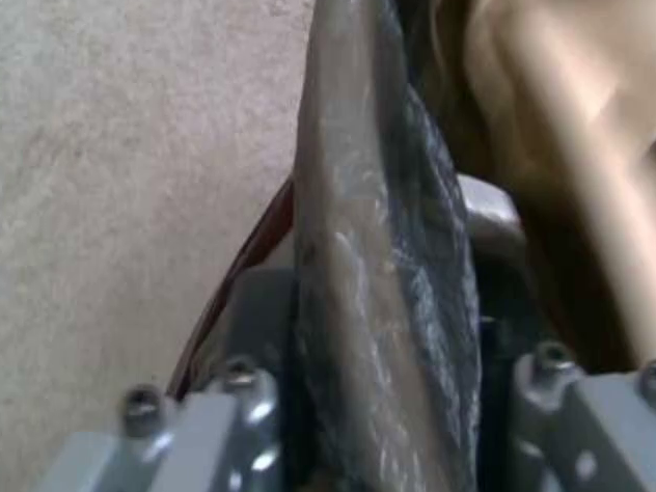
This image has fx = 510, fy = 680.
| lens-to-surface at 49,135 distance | 32 cm. |
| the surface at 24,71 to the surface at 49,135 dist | 4 cm. |
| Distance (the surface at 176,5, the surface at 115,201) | 13 cm. |
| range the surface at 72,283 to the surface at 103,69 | 11 cm. |
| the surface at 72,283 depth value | 30 cm. |
